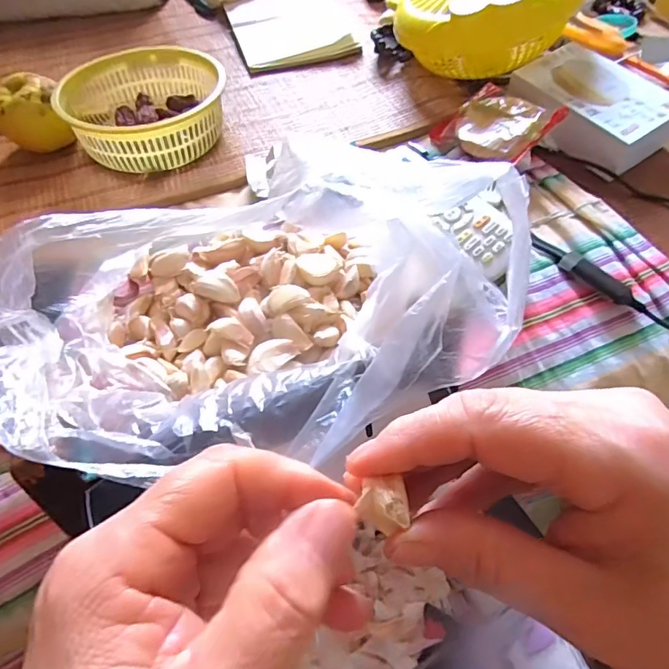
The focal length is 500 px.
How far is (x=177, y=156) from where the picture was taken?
1.553ft

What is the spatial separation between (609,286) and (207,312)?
29.6 centimetres

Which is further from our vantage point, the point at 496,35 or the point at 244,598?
the point at 496,35

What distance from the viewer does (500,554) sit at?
139mm

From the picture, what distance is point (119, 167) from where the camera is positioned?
1.539 ft

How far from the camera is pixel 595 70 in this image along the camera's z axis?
475mm

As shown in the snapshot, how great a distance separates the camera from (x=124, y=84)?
51.7 centimetres

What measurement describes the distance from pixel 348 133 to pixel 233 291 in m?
0.239

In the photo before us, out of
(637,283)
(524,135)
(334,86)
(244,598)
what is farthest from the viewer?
(334,86)

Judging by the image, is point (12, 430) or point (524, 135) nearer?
point (12, 430)

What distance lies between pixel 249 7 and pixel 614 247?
1.807 feet

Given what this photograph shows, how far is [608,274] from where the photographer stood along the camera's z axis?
1.271 feet

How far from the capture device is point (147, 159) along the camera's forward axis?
0.465m

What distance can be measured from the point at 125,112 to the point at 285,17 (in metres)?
0.276

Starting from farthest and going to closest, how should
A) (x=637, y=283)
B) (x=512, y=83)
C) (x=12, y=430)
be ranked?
1. (x=512, y=83)
2. (x=637, y=283)
3. (x=12, y=430)

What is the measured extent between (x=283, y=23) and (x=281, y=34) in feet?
0.088

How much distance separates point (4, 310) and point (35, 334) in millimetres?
23

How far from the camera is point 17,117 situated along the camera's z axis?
0.449 meters

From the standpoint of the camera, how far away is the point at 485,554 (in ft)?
0.459

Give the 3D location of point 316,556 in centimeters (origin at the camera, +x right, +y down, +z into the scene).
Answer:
(-0.4, 5.6, 12.6)

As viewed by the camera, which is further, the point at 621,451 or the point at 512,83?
the point at 512,83

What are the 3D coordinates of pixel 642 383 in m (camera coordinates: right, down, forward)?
(0.223, 0.036, 0.363)

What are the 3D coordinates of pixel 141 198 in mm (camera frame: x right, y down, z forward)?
(-172, -122, 447)
